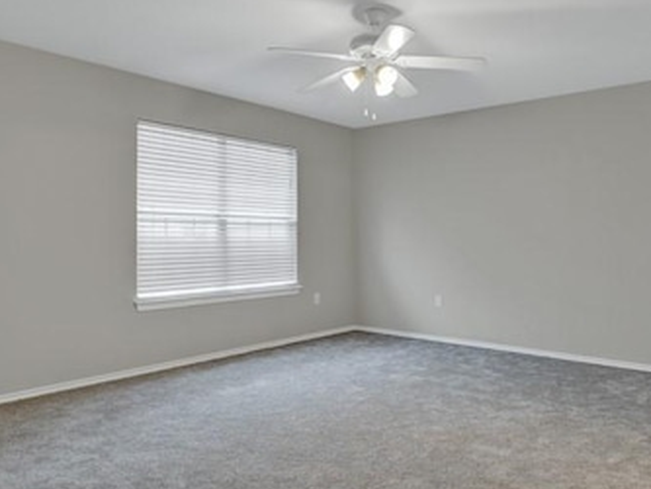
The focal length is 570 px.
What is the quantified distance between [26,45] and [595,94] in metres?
4.58

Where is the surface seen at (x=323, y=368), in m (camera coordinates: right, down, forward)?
(0.00, 1.06, 4.93)

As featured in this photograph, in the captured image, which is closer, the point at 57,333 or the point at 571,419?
the point at 571,419

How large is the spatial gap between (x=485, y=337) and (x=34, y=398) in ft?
13.0

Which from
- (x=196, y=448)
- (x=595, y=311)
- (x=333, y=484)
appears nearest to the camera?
(x=333, y=484)

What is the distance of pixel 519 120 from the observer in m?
5.42

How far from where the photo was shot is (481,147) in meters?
5.72

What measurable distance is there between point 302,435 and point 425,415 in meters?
0.83

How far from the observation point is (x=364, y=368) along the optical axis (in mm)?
4915

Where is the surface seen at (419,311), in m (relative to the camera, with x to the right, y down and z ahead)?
(1.06, 0.74, 6.29)

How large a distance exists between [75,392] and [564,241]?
4.25m

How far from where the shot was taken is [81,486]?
275 cm

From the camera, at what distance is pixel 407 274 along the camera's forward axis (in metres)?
6.38

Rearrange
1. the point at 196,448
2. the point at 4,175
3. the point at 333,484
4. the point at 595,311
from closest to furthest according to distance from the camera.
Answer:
the point at 333,484 → the point at 196,448 → the point at 4,175 → the point at 595,311

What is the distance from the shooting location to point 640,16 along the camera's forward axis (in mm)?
3292

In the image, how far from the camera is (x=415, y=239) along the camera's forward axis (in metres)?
6.29

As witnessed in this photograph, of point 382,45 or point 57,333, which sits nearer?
point 382,45

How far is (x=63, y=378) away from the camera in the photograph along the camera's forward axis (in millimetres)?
4470

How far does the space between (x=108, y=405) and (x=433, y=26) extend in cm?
328

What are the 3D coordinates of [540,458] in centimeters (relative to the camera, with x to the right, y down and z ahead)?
(111, 110, 290)

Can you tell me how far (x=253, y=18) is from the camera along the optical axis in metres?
3.53

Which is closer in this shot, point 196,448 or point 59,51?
point 196,448

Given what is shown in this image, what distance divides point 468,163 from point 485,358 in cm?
199
